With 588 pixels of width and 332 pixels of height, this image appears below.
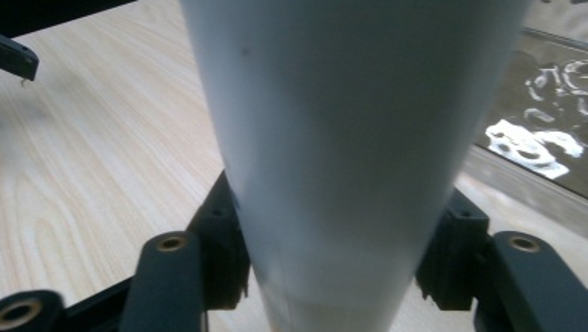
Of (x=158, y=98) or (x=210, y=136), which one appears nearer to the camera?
(x=210, y=136)

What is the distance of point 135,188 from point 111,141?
5.5 centimetres

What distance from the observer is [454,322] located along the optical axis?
0.140 m

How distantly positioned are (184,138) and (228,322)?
13.2cm

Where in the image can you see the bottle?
(354,132)

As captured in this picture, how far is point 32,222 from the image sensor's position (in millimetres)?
188

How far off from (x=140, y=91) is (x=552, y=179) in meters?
0.296

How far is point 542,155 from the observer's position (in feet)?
0.587

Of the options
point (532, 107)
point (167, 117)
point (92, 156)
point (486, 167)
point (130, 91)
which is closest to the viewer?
point (532, 107)

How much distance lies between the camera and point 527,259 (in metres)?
0.061

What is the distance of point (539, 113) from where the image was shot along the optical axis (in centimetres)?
16.9

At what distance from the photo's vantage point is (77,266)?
167 millimetres

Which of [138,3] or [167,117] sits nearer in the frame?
[167,117]

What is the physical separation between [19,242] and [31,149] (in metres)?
0.084

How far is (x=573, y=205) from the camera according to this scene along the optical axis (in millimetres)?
175

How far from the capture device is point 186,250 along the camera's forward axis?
65 mm

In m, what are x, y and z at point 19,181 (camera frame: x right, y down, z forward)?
(-0.175, 0.010, 0.211)

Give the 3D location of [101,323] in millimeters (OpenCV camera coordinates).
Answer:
(-34, 28, 59)
